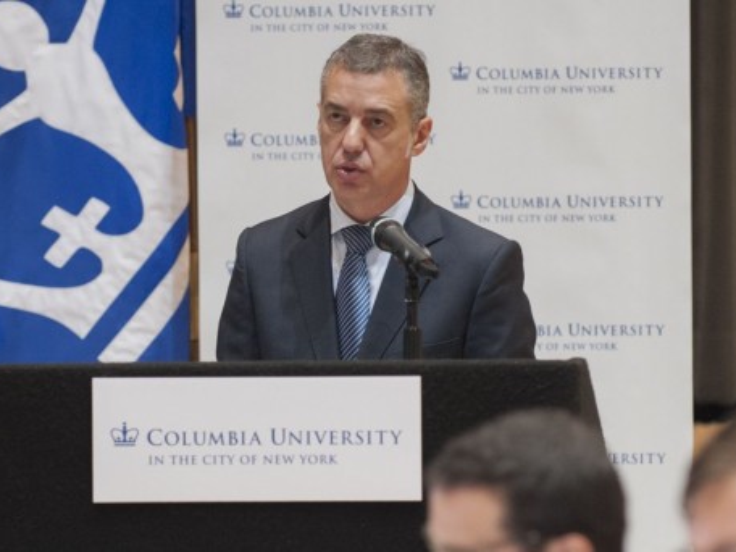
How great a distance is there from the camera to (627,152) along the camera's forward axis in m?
12.2

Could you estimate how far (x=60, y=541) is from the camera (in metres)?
6.18

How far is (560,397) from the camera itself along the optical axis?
6.15 m

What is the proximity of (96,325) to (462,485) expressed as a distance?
8.53m

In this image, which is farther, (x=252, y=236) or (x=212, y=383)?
(x=252, y=236)

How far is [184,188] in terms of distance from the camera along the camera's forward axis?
1239 centimetres

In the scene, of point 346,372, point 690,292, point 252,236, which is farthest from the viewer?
point 690,292

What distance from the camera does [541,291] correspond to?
1219cm

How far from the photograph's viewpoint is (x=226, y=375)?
6124 mm

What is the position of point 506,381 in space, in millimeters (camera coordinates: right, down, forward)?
(265, 203, 6166)

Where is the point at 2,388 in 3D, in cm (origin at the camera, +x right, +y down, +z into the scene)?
(-71, 22, 620)

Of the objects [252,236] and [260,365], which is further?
[252,236]

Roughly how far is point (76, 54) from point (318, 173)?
40.6 inches

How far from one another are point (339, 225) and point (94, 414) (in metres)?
2.24

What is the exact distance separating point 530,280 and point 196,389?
20.2 ft

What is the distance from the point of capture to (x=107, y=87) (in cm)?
1230

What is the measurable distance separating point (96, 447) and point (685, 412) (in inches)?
247

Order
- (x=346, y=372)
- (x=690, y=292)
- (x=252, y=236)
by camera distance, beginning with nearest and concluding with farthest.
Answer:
(x=346, y=372), (x=252, y=236), (x=690, y=292)

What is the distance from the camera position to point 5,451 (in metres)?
6.19

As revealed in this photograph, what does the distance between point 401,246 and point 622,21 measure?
557 cm

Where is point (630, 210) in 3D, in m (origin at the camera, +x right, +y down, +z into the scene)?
(0.99, -0.25, 12.15)

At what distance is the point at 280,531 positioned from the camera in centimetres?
615
